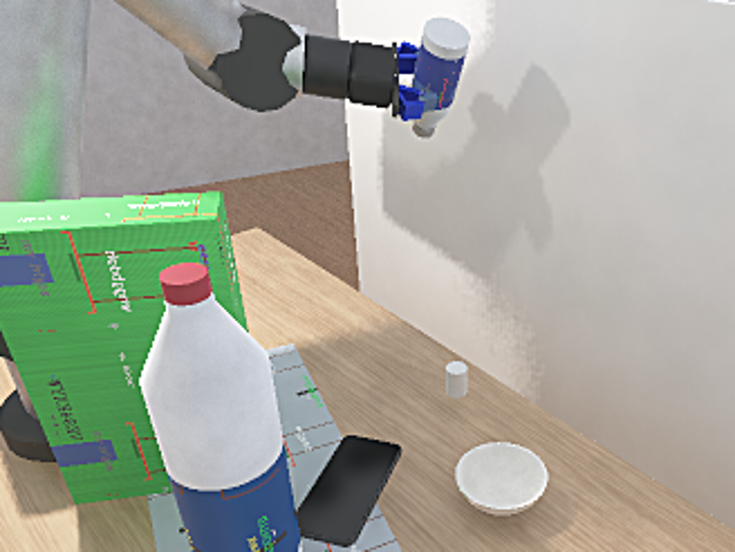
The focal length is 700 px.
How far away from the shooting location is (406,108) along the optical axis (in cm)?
86.8

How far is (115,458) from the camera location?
71.2cm

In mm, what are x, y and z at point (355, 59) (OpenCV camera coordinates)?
(-10, -258, 882)

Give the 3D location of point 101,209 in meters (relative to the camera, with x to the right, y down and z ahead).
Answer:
(-0.213, -0.052, 0.627)

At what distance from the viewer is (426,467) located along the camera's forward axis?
738 mm

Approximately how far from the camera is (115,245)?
0.61 m

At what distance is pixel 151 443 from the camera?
0.71m

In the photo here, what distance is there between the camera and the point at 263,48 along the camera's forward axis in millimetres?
841

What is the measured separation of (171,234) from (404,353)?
0.41m

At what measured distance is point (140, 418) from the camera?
0.69 metres

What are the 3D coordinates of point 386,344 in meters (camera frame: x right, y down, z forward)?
(0.028, 0.093, 0.950)

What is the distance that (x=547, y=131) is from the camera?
944 mm

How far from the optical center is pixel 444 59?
848 millimetres
